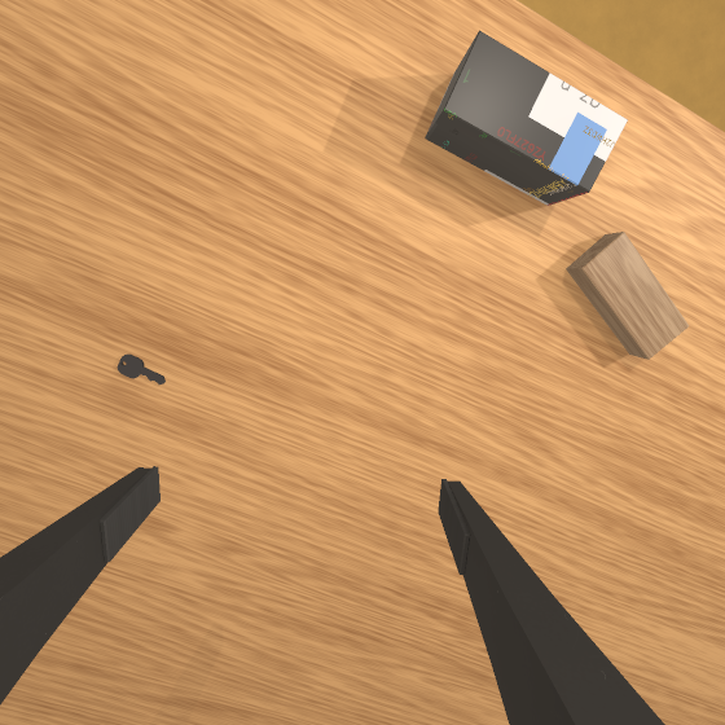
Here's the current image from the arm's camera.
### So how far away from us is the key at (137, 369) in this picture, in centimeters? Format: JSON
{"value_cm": 34.9}

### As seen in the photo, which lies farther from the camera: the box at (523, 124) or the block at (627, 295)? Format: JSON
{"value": "block"}

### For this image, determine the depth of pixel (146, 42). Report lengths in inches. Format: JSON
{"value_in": 11.8}

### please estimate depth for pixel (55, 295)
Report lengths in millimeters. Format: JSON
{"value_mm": 335}

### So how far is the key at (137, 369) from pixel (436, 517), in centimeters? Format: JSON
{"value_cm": 31.4}

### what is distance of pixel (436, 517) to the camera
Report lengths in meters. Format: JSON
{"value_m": 0.403}

